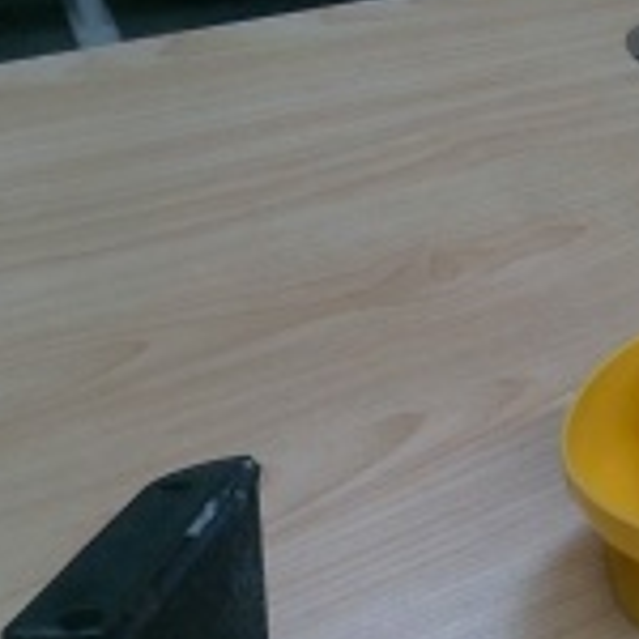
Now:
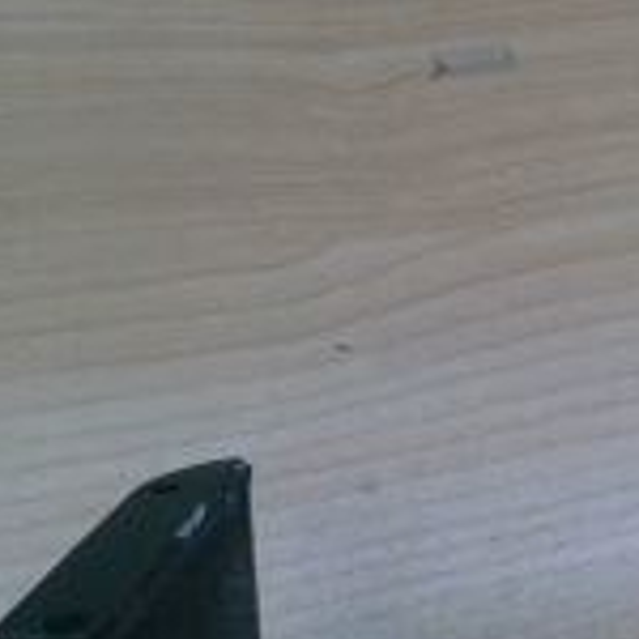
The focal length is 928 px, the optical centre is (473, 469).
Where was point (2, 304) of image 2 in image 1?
out of view
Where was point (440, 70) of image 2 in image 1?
out of view
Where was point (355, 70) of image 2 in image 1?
out of view
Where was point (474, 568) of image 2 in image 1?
out of view
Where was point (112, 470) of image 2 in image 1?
out of view
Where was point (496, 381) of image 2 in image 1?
out of view
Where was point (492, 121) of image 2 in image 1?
out of view
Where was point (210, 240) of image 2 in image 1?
out of view
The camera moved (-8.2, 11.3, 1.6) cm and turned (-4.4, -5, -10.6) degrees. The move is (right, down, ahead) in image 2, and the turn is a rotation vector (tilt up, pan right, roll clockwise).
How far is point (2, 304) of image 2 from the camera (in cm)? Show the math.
In image 1: out of view, so can't triangulate
Depth by eye ≈ 17.4 cm
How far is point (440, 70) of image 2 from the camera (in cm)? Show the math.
In image 1: out of view, so can't triangulate
Depth by eye ≈ 22.2 cm
